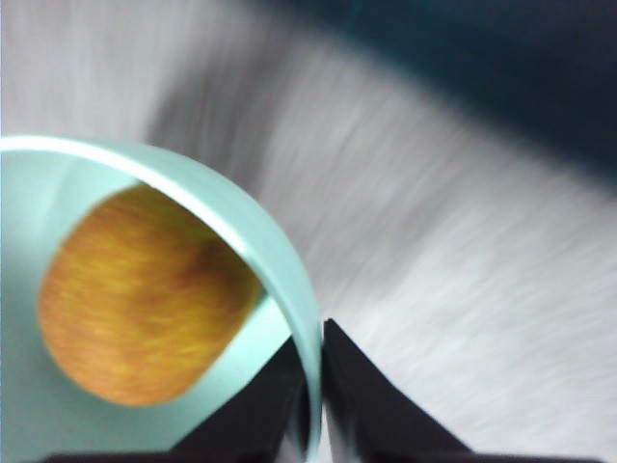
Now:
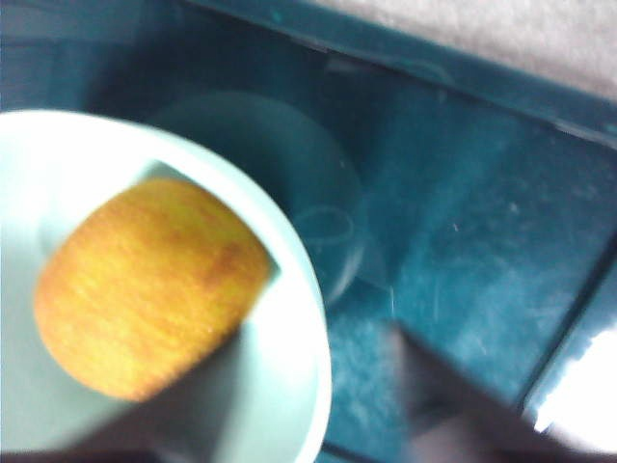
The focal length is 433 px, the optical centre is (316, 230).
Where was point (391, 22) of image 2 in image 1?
out of view
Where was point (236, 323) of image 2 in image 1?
moved
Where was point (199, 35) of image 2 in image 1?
out of view
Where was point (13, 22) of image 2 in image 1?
out of view
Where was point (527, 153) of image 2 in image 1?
out of view
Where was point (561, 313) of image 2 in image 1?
out of view
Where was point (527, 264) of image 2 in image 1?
out of view
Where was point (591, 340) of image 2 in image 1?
out of view
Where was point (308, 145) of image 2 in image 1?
out of view
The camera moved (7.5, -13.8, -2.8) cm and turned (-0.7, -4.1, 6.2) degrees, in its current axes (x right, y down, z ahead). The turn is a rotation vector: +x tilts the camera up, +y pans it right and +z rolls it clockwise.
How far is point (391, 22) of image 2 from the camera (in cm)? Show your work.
Match in image 1: out of view, so can't triangulate
Depth by eye ~ 12.0 cm
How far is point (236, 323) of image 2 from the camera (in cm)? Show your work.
Match in image 1: it moved, so can't triangulate
Depth by eye ~ 10.6 cm
